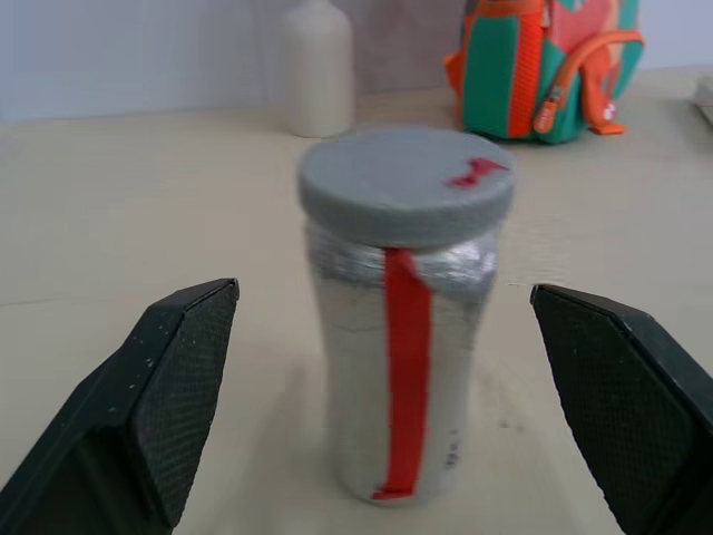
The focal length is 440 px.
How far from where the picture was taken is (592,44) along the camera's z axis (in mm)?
349

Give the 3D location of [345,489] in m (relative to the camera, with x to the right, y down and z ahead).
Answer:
(-0.003, 0.068, 0.135)

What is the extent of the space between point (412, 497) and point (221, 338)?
7.8 cm

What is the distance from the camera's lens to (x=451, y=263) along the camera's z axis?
8.4 cm

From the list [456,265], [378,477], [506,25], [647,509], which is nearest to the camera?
[647,509]

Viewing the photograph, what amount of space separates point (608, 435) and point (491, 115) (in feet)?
1.23

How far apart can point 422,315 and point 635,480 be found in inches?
1.70

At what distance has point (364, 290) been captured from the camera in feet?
0.28

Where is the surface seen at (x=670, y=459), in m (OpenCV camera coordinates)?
(0.043, 0.026, 0.060)

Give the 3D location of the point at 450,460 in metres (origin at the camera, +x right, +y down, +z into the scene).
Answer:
(0.027, 0.056, 0.127)

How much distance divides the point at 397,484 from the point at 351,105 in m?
0.41

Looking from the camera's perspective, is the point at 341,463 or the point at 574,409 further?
the point at 341,463

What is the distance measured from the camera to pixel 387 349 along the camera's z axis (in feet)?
0.31

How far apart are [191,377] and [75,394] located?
0.057 ft

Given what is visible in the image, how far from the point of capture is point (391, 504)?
0.421 ft

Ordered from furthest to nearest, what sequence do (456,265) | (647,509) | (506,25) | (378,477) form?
(506,25) → (378,477) → (456,265) → (647,509)

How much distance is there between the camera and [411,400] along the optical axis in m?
0.10

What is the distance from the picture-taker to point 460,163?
0.09 meters

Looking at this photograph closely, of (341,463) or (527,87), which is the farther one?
(527,87)

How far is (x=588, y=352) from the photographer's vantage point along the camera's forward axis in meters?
0.08

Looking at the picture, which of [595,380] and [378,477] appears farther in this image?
[378,477]

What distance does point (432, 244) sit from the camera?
0.08 metres

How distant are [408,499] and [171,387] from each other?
90 mm
